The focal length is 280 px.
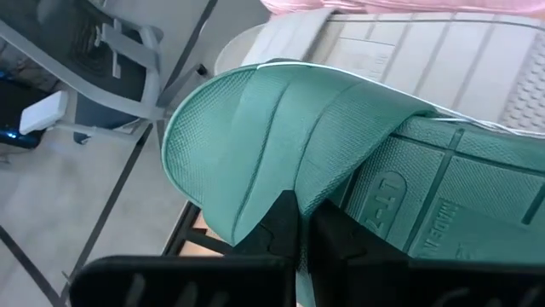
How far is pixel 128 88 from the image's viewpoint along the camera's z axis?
1.169 m

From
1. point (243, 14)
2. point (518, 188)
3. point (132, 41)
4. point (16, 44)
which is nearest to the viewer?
point (518, 188)

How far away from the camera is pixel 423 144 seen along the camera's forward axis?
9.5 cm

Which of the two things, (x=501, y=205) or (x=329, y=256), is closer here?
(x=329, y=256)

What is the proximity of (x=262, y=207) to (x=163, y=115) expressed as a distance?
1.316 m

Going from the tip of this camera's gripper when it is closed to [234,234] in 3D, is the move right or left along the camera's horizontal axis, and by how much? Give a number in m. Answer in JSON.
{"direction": "left", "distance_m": 0.027}

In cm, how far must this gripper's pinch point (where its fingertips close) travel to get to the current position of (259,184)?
1.8

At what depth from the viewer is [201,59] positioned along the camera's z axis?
1766 millimetres

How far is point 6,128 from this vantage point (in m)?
2.088

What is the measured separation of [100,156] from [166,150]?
2.085 meters

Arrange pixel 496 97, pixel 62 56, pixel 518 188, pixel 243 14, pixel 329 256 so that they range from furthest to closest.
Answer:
1. pixel 243 14
2. pixel 62 56
3. pixel 496 97
4. pixel 518 188
5. pixel 329 256

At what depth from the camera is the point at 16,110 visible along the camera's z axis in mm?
2127

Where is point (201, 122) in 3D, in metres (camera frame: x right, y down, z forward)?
(-0.036, -0.017, 0.136)

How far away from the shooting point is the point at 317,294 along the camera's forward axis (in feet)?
0.270

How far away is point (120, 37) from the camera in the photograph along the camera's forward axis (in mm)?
1147

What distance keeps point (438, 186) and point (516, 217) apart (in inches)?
1.01

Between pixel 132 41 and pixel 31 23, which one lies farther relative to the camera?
pixel 132 41

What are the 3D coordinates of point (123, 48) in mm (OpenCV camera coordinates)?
(-641, -456, 1153)

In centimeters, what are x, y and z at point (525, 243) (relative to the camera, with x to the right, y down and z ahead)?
(8.3, 2.9, 9.1)

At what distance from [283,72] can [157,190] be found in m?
1.645

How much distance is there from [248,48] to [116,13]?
1296 millimetres

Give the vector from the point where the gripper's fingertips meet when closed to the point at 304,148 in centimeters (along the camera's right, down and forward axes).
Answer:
(0.1, -2.2, -0.7)

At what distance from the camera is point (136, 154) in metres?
1.749

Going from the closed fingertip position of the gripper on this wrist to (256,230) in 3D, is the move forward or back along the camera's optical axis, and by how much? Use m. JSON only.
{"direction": "back", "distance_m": 0.038}

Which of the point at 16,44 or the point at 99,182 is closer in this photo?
the point at 16,44

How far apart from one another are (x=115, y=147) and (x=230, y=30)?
3.584ft

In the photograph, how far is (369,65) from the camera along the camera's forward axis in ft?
0.725
